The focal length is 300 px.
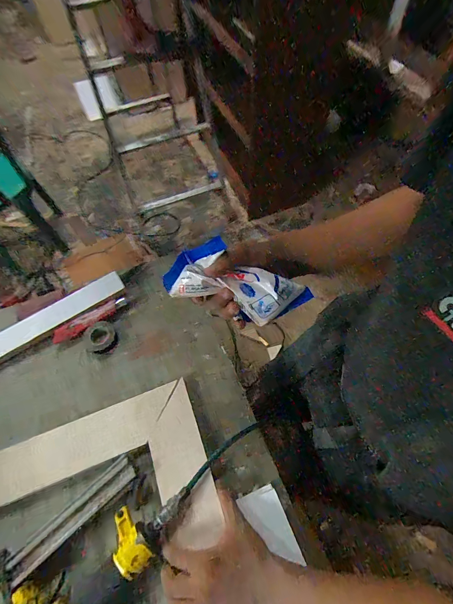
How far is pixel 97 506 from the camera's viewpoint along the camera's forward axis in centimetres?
42.9

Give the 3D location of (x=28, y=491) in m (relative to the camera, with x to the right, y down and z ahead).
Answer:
(-0.298, 0.285, 0.456)

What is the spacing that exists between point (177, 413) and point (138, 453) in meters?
0.08

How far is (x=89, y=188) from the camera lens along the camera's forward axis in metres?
0.56

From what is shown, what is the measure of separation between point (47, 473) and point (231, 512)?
28.7 centimetres

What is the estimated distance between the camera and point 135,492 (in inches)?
17.19

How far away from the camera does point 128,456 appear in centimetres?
46.2

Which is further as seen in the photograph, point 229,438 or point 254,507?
point 229,438

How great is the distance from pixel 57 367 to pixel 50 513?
0.23 m

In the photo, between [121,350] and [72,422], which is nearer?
[72,422]

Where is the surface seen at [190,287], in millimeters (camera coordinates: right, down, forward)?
(-43, -17, 363)

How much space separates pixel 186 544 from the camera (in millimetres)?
398

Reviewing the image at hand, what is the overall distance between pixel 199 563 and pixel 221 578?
3.2cm

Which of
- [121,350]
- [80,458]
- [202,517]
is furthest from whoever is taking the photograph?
[121,350]

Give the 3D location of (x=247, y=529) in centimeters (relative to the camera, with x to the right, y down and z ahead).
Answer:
(2.7, 30.4, 40.4)

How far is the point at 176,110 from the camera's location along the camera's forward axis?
1.293 ft

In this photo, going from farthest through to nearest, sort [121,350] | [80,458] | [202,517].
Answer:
1. [121,350]
2. [80,458]
3. [202,517]

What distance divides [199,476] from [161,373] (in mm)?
181

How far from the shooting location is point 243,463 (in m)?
0.47

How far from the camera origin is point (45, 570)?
1.321 ft

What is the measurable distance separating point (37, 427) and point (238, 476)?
33.5 centimetres

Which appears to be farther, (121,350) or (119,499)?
(121,350)

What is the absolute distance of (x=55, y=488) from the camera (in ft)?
1.53
